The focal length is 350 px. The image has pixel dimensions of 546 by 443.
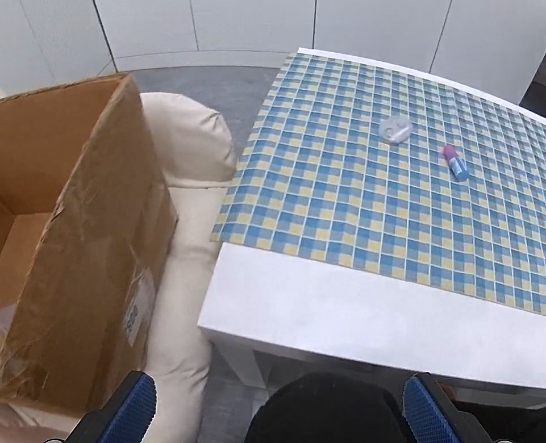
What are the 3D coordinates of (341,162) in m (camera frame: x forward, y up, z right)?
(0.438, 0.077, 0.086)

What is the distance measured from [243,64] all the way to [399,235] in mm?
1234

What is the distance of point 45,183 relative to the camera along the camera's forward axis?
397mm

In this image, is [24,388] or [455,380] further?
[455,380]

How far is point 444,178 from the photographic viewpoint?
1.404ft

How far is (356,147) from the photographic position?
1.487 ft

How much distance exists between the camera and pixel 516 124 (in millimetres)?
517

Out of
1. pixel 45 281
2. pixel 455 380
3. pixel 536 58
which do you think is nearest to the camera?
pixel 45 281

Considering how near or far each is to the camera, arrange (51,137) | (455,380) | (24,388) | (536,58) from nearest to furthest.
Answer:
(24,388) < (455,380) < (51,137) < (536,58)

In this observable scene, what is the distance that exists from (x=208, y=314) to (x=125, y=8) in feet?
4.598

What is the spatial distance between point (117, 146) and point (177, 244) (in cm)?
19.4

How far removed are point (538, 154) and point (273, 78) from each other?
1049 millimetres

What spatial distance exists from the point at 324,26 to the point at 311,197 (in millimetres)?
1055

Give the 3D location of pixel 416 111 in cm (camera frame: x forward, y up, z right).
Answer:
(50.9, 18.4, 22.5)

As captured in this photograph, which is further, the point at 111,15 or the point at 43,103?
the point at 111,15

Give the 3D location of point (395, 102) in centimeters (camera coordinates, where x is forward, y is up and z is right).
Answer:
(51.9, 19.8, 19.2)

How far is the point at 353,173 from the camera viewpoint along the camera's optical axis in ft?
1.399

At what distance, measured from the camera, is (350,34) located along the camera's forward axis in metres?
1.170

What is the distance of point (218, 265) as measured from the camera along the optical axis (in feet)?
1.176

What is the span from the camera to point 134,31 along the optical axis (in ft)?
4.129

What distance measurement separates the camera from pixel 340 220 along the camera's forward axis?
386 mm

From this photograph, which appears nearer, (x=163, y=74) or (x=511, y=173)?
(x=511, y=173)

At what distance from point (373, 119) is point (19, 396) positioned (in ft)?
1.694
